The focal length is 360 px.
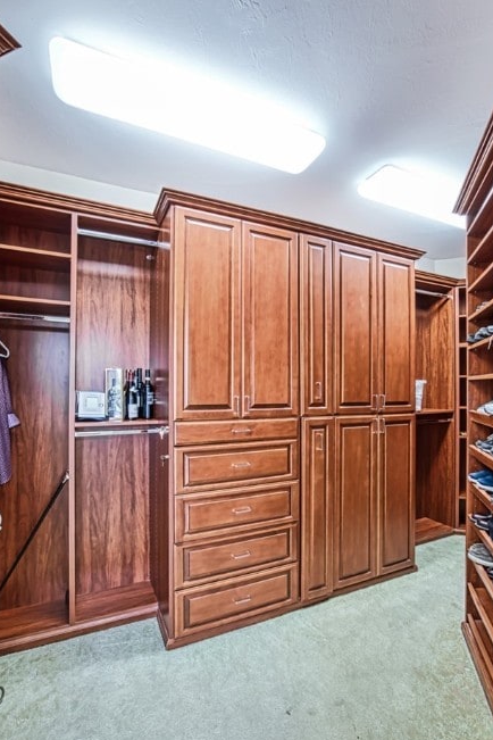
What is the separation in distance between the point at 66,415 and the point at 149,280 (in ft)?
3.44

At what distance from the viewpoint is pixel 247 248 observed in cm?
215

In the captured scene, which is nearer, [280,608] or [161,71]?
[161,71]

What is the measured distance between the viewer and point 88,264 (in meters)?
2.38

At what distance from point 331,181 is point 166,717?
3018 mm

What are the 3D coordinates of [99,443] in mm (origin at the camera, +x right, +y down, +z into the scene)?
(-968, 494, 2348)

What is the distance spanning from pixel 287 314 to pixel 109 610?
2.09 metres

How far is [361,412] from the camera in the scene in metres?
2.47

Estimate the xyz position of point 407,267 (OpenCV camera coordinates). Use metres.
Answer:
(1.20, -0.75, 2.73)

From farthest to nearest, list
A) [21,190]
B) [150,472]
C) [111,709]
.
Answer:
[150,472]
[21,190]
[111,709]

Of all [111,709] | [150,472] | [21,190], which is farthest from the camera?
[150,472]

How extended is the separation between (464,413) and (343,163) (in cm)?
257

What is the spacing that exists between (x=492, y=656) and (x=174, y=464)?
1.77 metres

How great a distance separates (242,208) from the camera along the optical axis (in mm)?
2107

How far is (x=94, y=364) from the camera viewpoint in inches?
92.7

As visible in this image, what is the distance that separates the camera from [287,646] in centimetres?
184

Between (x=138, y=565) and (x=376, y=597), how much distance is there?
1.61m

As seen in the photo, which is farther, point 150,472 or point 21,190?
point 150,472

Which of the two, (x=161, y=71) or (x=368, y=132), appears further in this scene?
(x=368, y=132)

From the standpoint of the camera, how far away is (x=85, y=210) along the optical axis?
2.12 m

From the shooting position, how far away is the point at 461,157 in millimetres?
2200

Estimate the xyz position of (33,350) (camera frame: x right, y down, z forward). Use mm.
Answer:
(-1317, -110, 2244)

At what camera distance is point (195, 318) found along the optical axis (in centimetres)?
199
